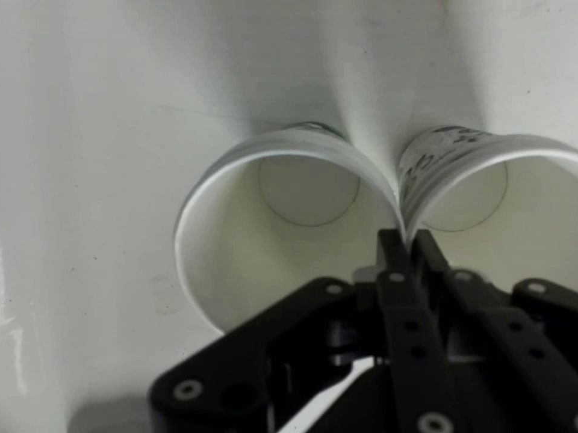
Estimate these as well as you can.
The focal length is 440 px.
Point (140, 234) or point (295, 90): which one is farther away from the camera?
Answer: point (140, 234)
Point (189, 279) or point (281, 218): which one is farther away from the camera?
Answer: point (281, 218)
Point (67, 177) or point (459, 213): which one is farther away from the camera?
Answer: point (67, 177)
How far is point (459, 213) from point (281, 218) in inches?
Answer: 4.8 inches
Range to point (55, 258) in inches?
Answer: 14.0 inches
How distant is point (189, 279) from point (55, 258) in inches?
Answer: 8.7 inches
